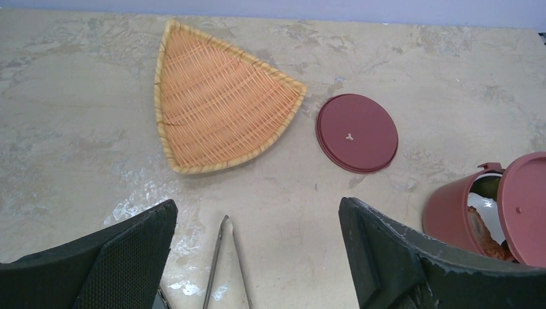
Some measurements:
> Tapping the loose lid on its right edge sends it which way, toward the centre or away from the centre of the image?
A. toward the centre B. away from the centre
A
> With sorted(objs, key=lambda o: -o.x), would the loose lid appear after or before a detection at the image's centre column?
A. after B. before
B
